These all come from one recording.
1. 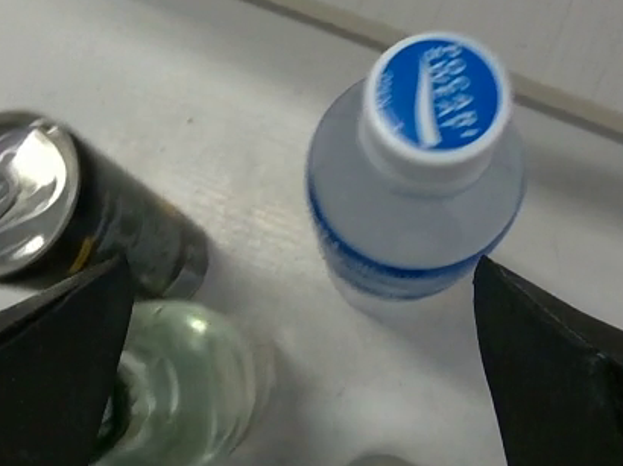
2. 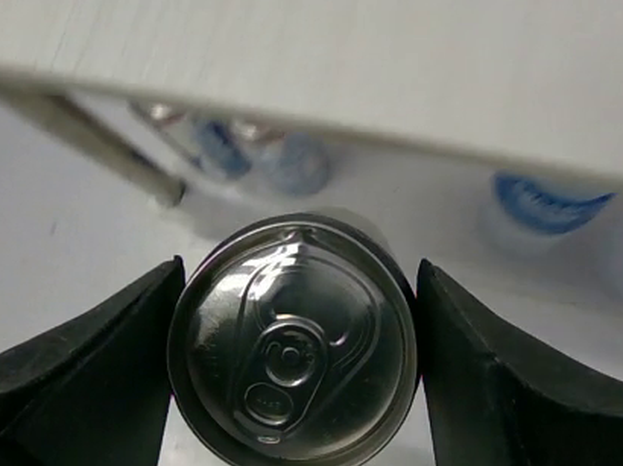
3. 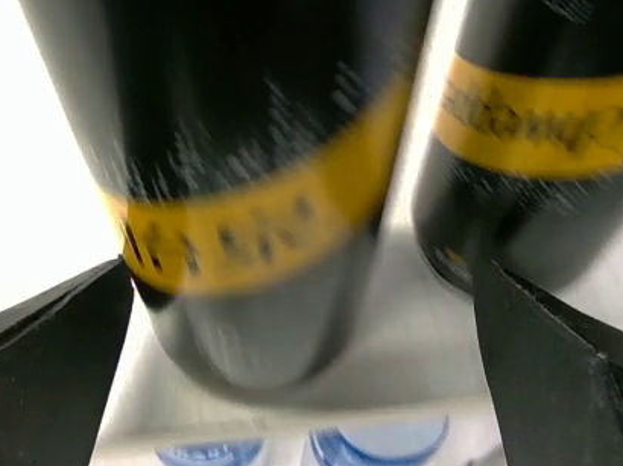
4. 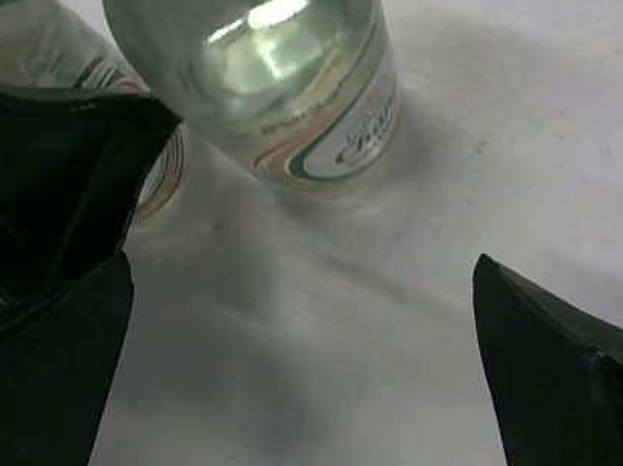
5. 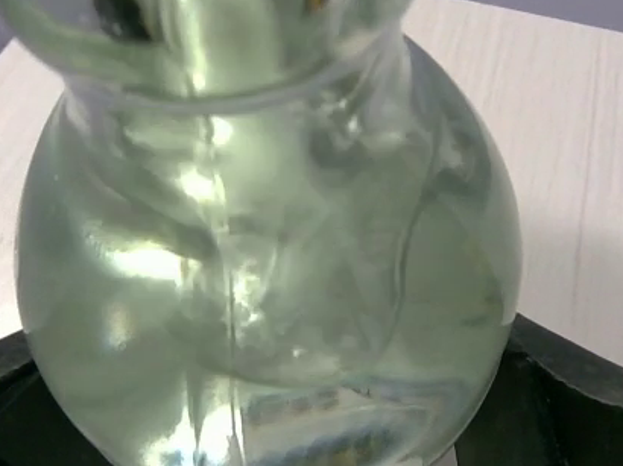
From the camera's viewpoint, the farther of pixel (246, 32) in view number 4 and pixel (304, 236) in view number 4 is pixel (304, 236) in view number 4.
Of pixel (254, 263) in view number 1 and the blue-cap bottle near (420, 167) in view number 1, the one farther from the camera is pixel (254, 263) in view number 1.
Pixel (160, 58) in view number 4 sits 13 centimetres from the camera.
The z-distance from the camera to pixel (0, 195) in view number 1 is 19 centimetres.
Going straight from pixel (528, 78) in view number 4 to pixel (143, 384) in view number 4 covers 19 centimetres.
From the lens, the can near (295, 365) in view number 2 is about 12 centimetres away.
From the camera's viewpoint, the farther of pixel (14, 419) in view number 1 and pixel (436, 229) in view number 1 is pixel (436, 229) in view number 1.
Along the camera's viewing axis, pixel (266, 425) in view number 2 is 12 centimetres out.
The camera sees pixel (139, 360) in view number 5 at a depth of 8 centimetres.
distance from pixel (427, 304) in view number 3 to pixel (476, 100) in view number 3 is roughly 7 centimetres
